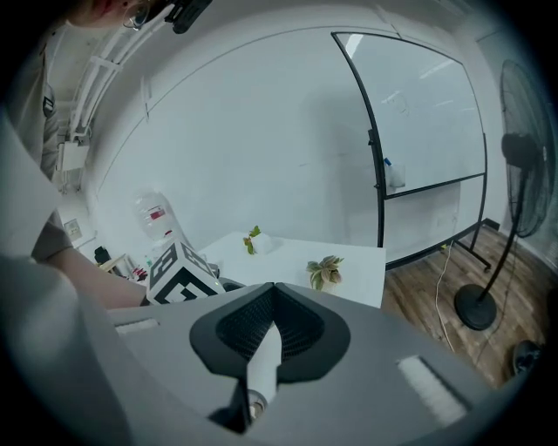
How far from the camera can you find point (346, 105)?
2.019 feet

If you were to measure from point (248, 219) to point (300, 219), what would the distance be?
39.1 cm

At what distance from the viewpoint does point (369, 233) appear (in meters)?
0.883

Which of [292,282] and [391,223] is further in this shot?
[391,223]

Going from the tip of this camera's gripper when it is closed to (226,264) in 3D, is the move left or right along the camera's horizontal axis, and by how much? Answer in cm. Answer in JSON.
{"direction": "left", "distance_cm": 21.3}

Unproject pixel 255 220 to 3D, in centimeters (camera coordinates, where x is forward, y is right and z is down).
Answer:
(98.4, -16.0, 0.6)

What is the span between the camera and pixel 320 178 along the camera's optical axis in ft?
2.661

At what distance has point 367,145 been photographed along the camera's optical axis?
68.1 centimetres

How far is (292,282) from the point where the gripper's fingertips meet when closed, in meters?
0.273

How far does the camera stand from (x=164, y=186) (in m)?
1.004

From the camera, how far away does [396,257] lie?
902mm

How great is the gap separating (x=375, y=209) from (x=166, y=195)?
177.0cm

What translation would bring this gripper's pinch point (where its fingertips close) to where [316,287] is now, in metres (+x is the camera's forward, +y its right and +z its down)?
(0.152, 0.090, 0.090)

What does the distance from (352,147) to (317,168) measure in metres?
0.266

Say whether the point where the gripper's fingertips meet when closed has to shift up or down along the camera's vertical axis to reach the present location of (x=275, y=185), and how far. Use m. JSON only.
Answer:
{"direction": "up", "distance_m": 0.282}

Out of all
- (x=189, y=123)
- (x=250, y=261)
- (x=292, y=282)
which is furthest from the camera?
(x=189, y=123)

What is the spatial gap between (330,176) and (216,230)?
3.215 ft

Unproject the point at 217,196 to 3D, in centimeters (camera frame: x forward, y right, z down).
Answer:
(95.9, -45.9, -18.2)

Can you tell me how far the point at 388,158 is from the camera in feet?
1.472

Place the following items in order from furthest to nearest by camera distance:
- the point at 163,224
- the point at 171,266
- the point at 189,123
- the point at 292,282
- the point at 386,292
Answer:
the point at 163,224 → the point at 386,292 → the point at 189,123 → the point at 292,282 → the point at 171,266

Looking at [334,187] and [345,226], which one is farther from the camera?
[345,226]

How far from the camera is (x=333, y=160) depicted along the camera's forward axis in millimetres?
758

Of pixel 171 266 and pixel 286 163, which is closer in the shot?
pixel 171 266

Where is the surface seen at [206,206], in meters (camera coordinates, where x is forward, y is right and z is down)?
(1.005, -0.582, -0.115)

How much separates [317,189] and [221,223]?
0.792 meters

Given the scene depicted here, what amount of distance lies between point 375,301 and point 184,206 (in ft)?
4.452

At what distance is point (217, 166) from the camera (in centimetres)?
87.7
